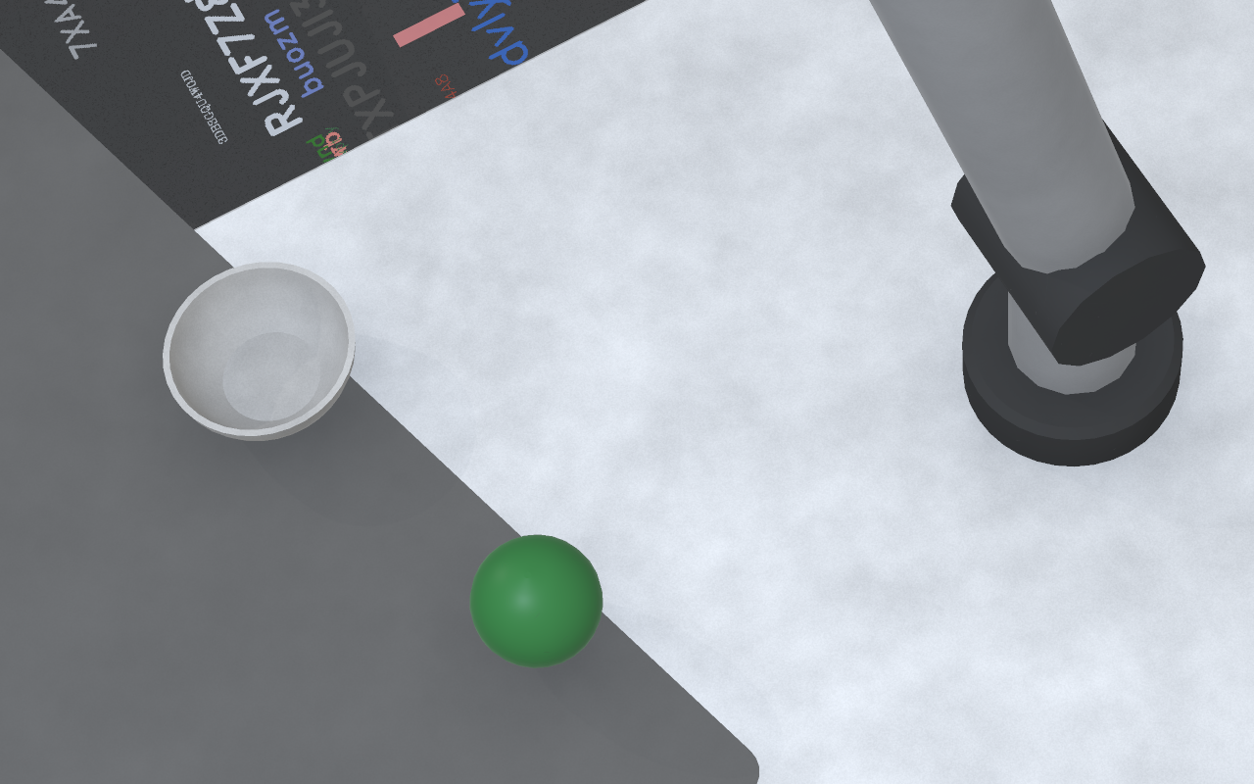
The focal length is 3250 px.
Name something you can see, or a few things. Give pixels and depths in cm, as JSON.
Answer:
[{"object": "ball", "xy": [536, 601], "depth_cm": 135.6}]

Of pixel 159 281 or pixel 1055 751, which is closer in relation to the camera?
pixel 1055 751

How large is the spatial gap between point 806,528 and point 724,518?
0.036m

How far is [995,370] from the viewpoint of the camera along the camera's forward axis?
140.3 cm

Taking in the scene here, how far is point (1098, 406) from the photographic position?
139.1 centimetres

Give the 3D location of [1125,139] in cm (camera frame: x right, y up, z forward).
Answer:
(22.8, 11.5, 148.7)

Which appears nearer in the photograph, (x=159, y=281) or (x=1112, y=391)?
(x=1112, y=391)

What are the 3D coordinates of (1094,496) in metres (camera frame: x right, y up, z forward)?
(0.203, -0.045, 1.411)

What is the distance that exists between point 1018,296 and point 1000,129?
0.539ft

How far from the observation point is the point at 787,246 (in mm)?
1481

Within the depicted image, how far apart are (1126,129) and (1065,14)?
6.9cm

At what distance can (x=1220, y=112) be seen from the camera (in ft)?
4.883

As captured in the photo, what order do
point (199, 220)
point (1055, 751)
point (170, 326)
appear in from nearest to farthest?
point (1055, 751)
point (170, 326)
point (199, 220)

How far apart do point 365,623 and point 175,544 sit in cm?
9.7

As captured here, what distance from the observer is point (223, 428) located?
1431mm

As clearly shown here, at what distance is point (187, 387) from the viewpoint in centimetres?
145.8

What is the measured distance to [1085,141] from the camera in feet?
3.949

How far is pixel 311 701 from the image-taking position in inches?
55.33
